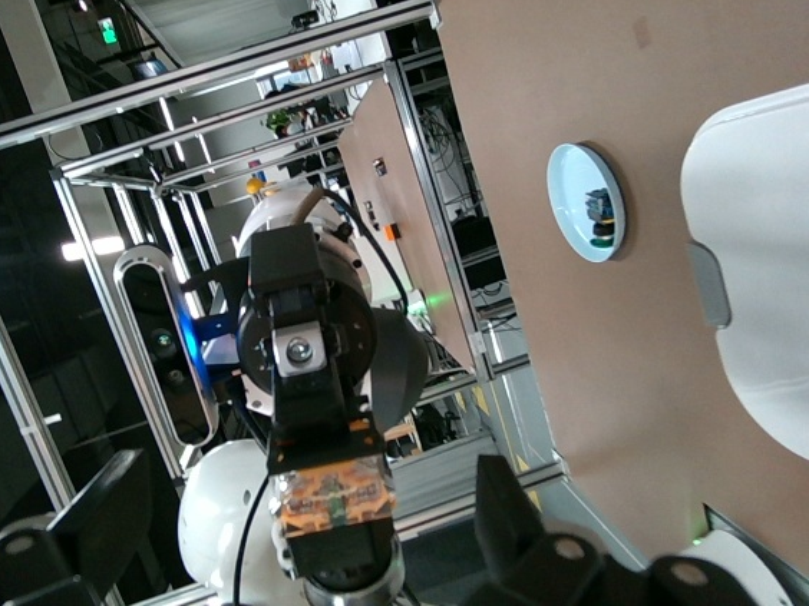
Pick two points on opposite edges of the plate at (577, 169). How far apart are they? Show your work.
Actual size: about 18.3 cm
Opposite edges: (572, 143), (601, 262)
Size in the image = sqrt((601 - 572)^2 + (262 - 143)^2) = 122 px
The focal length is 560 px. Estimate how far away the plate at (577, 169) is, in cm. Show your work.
Depth = focal length * actual size / size in the image = 560 * 18.3 / 122 = 84.0 cm
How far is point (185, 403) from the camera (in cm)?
31.9
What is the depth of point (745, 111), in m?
0.32
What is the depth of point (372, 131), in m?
2.59
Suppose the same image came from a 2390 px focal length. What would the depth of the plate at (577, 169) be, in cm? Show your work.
Depth = focal length * actual size / size in the image = 2390 * 18.3 / 122 = 358.5 cm
